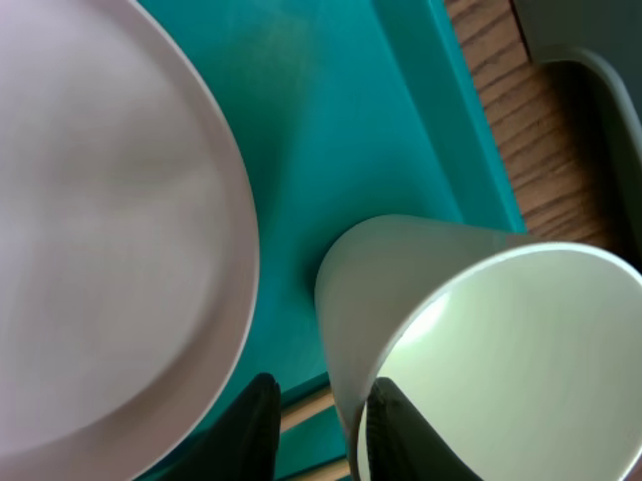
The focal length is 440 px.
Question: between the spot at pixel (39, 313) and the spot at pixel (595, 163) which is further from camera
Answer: spot at pixel (595, 163)

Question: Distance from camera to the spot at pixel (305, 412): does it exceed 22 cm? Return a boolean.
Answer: False

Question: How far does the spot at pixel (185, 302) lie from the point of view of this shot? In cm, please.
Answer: 15.6

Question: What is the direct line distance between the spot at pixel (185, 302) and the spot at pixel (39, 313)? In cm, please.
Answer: 4.9

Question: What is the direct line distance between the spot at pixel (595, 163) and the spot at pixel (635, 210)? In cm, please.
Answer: 2.4

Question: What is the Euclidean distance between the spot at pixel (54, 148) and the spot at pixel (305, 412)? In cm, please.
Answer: 13.2

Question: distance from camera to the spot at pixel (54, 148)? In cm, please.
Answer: 13.5

